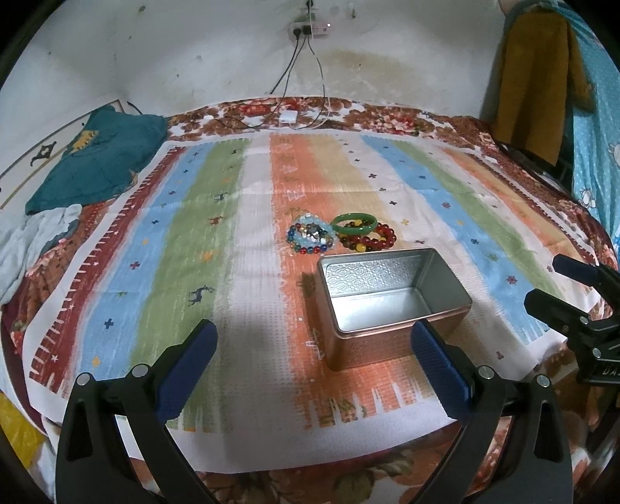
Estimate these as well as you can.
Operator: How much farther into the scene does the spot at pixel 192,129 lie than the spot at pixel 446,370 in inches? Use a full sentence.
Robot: The difference in camera distance, the spot at pixel 192,129 minus the spot at pixel 446,370, is 27.3 inches.
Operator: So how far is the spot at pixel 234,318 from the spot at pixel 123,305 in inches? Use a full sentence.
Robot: The distance from the spot at pixel 234,318 to the spot at pixel 123,305 is 6.5 inches.
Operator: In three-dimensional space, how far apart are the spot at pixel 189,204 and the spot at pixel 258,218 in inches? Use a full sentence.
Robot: The straight-line distance between the spot at pixel 189,204 and the spot at pixel 258,218 is 6.3 inches.
